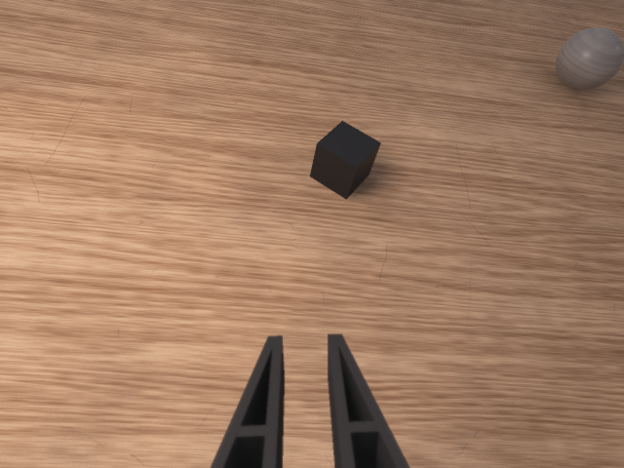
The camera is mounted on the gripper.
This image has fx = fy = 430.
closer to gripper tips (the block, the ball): The block
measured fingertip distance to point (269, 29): 38 centimetres
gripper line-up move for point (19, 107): Left: 20 centimetres and up: 2 centimetres
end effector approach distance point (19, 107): 23 centimetres
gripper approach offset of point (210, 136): 23 centimetres
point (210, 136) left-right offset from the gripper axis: Left: 7 centimetres
